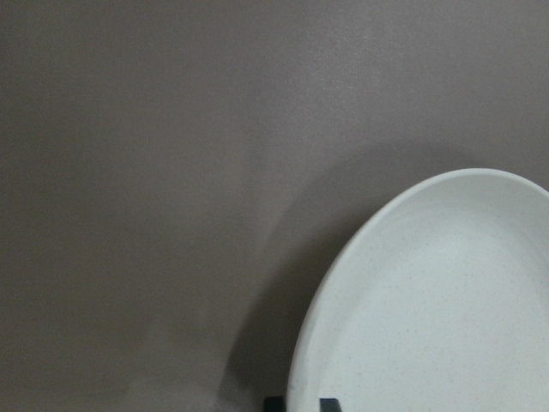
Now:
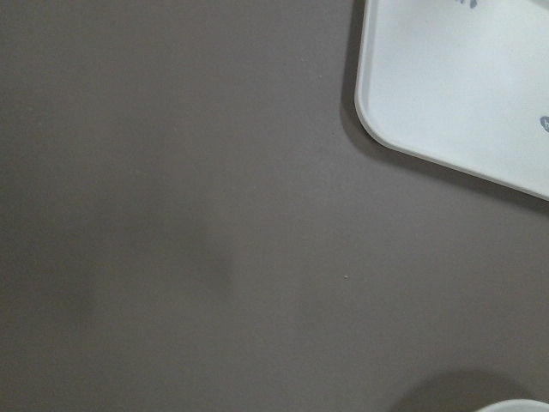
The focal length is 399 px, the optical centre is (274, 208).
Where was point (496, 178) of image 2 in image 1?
out of view
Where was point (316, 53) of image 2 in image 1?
out of view
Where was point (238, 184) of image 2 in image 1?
out of view
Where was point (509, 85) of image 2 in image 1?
out of view
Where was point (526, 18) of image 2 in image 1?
out of view
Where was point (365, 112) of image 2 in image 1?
out of view
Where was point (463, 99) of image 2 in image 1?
out of view
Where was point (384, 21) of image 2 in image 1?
out of view
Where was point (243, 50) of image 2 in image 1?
out of view
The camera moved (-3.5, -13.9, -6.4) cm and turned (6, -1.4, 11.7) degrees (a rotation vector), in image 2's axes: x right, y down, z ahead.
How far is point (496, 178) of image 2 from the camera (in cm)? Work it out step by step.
Match in image 1: out of view, so can't triangulate
Depth ≈ 31.9 cm
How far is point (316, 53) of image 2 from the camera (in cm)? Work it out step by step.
Match in image 1: out of view, so can't triangulate
Depth ≈ 29.7 cm
